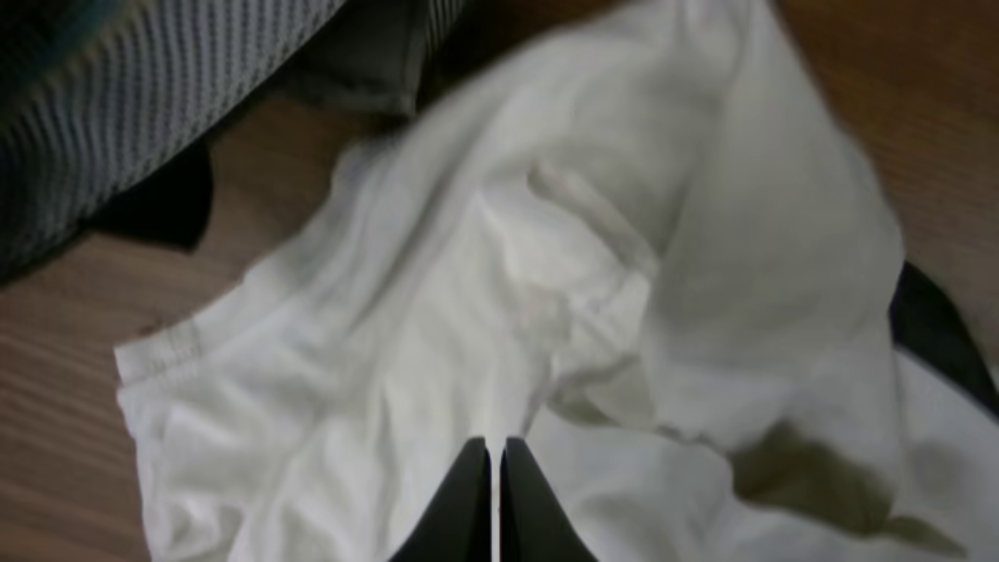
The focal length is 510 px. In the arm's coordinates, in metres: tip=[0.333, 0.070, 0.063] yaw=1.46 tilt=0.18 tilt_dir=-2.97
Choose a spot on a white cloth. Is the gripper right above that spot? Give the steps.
White cloth: at (584, 273)
Spot straight below the gripper: (508, 324)
Error right in the picture ~ 0.023 m
Error up in the picture ~ 0.018 m
Picture right, in the arm's axes = (cos(yaw), sin(yaw)) = (cos(1.46), sin(1.46)) = (0.111, 0.994)
Picture up, in the arm's axes = (-sin(yaw), cos(yaw)) = (-0.994, 0.111)
Move = error right * picture right + error up * picture up = 0.023 * (0.111, 0.994) + 0.018 * (-0.994, 0.111) = (-0.015, 0.025) m
Goal = tip + move = (0.333, 0.070) + (-0.015, 0.025) = (0.318, 0.095) m
Length of the move = sqrt((-0.015)**2 + 0.025**2) = 0.029 m
Lined up (within 0.02 m)? 0.029 >= 0.02, so no
